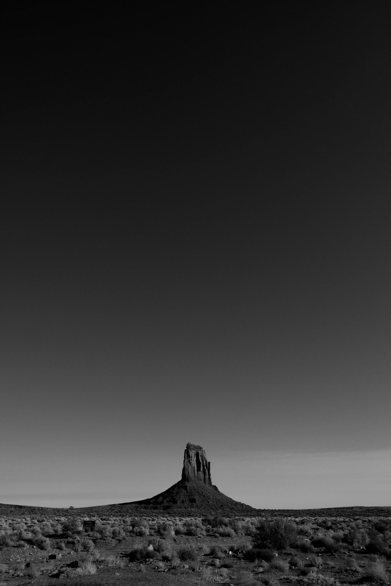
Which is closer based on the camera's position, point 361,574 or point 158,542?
point 361,574

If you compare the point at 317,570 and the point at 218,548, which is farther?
the point at 218,548

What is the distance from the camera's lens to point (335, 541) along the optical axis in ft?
89.9

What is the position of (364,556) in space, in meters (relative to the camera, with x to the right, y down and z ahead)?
(10.30, 16.10, 23.91)

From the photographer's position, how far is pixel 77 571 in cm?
1783

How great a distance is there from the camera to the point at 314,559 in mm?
21109

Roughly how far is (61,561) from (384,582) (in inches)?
646

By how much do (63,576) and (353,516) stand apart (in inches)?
2707

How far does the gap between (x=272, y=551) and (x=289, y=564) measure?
3316mm

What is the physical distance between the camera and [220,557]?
2319 centimetres

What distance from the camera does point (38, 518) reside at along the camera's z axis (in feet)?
181

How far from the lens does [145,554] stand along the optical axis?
73.8 ft

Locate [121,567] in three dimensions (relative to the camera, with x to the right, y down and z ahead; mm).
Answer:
(-3815, 14163, 20203)

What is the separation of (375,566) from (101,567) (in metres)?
13.5

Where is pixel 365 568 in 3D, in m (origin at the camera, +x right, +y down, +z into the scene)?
(8.41, 13.63, 19.31)

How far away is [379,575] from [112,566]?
13045mm

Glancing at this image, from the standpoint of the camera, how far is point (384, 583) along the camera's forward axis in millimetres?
16703

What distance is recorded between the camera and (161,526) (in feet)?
130

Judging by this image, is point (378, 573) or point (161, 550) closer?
point (378, 573)

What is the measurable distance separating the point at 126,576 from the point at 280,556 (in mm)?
10965

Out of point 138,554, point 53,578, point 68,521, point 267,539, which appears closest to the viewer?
point 53,578

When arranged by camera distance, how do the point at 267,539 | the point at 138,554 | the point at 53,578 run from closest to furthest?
the point at 53,578
the point at 138,554
the point at 267,539

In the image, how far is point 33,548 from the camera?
25.7 meters
